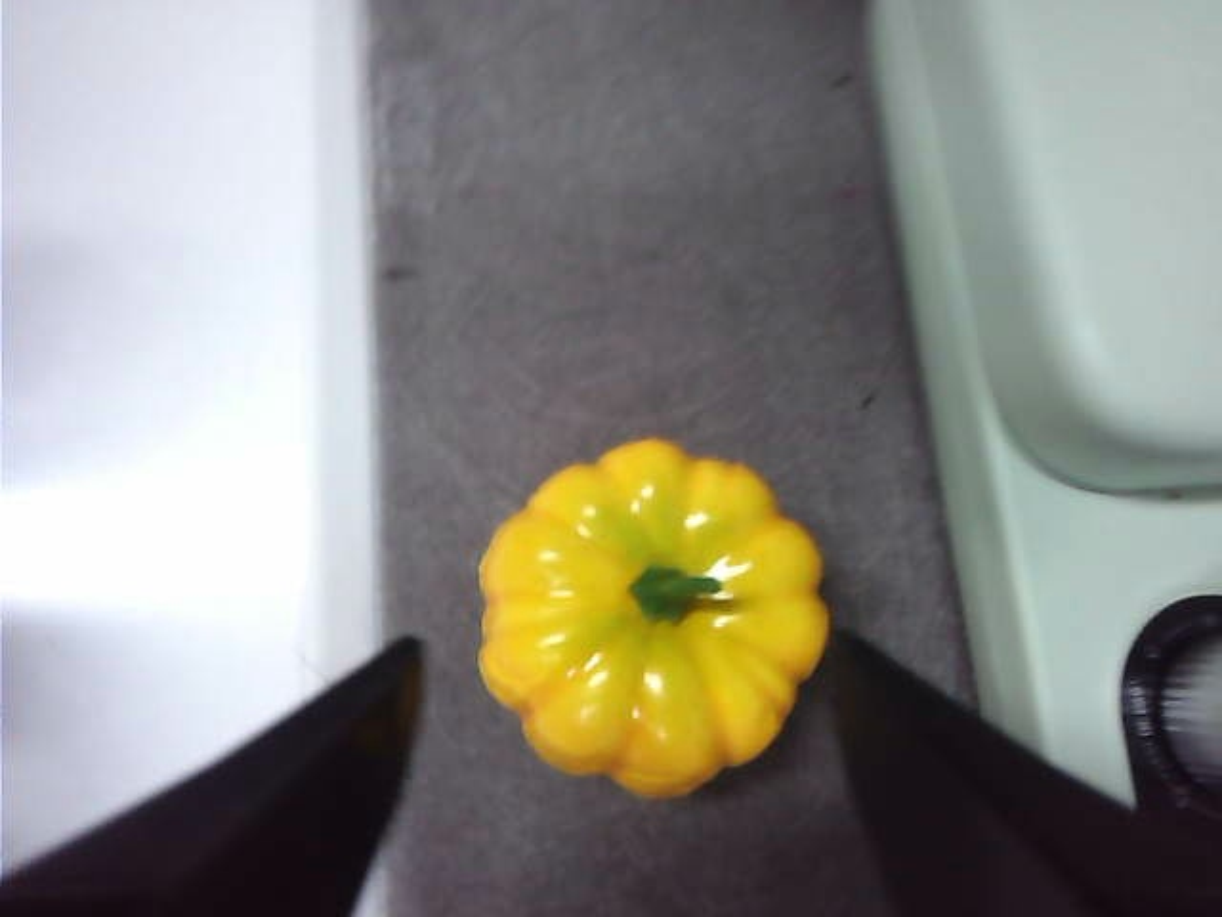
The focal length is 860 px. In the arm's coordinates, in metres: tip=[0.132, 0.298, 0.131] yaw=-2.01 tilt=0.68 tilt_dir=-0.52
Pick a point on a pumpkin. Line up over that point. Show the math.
Pumpkin: pixel (653, 612)
Going straight down, the gripper lands at: (608, 681)
Offset right in the image ≈ 0.010 m
Offset up in the image ≈ 0.015 m
Image right, in the arm's axes = (cos(yaw), sin(yaw)) = (cos(-2.01), sin(-2.01)) = (-0.425, -0.905)
Image up, in the arm's axes = (-sin(yaw), cos(yaw)) = (0.905, -0.425)
Move = offset right × image right + offset up × image up = 0.010 × (-0.425, -0.905) + 0.015 × (0.905, -0.425) = (0.009, -0.015) m
New position = tip + move = (0.132, 0.298) + (0.009, -0.015) = (0.141, 0.283) m
Length of the move = √(0.009² + (-0.015)²) = 0.017 m
Lined up before moving (within 0.02 m)? 0.017 < 0.02, so yes
